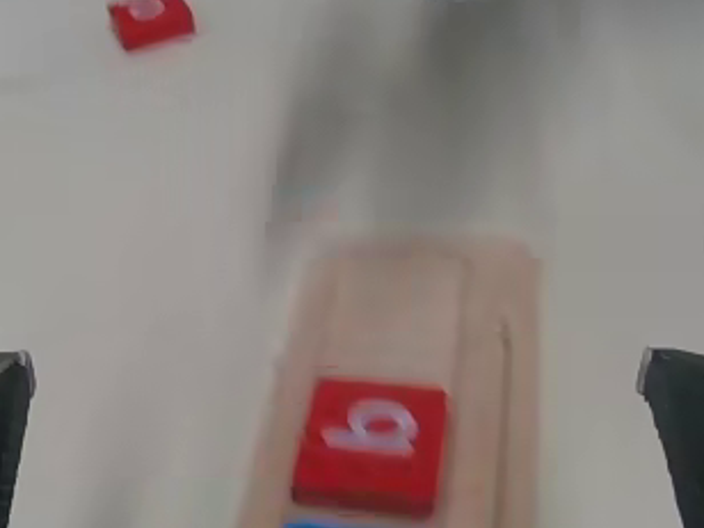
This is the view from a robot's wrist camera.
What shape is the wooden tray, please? The wooden tray is roughly rectangular.
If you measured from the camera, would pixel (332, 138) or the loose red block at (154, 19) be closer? pixel (332, 138)
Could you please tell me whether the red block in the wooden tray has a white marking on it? Yes, the red block in the tray has a white marking on top.
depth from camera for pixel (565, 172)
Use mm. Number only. 279
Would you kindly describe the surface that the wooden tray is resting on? The tray is resting on a plain, pale whitish-grey surface.
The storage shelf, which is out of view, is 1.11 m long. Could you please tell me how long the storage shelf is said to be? 1.11 m long.
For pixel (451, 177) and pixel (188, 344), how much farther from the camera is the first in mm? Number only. 46
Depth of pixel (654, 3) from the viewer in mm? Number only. 348
